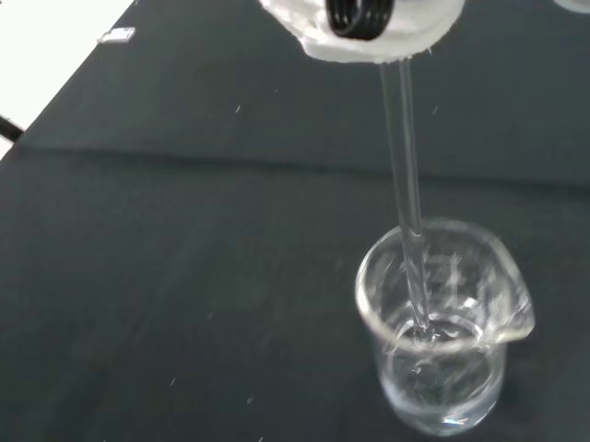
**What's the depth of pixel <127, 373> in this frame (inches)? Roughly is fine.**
14 inches.

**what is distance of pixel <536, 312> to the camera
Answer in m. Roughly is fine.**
Roughly 0.33 metres.

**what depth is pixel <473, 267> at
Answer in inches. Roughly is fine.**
It's 11 inches away.

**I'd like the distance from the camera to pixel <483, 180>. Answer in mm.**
Maybe 405 millimetres.

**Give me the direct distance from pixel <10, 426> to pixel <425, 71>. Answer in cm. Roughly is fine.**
Looks like 42 centimetres.

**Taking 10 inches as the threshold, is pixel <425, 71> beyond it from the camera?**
yes

